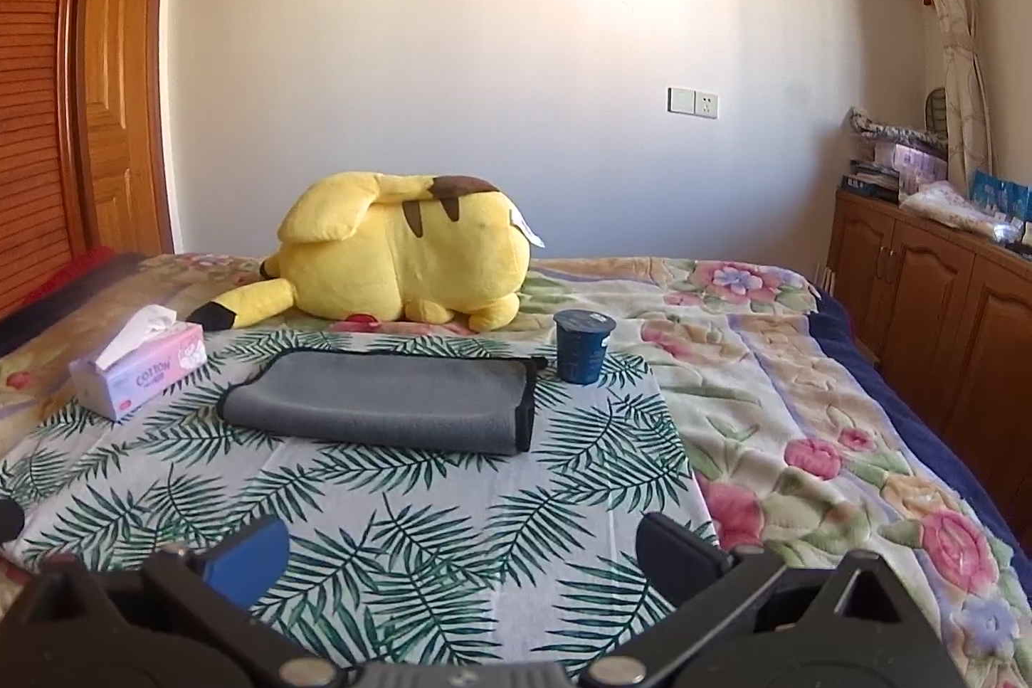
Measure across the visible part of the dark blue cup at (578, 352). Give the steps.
Actual size: about 8.1 cm
Edges: (572, 383), (587, 310)
Size in the image = sqrt((587 - 572)^2 + (383 - 310)^2) = 75 px
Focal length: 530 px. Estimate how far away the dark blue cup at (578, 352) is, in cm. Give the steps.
Distance from the camera = focal length * actual size / size in the image = 530 * 8.1 / 75 = 57.2 cm
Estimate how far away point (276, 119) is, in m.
1.59
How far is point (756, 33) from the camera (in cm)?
121.6
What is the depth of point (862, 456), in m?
0.46
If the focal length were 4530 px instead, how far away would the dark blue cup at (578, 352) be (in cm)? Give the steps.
Distance from the camera = focal length * actual size / size in the image = 4530 * 8.1 / 75 = 489.2 cm
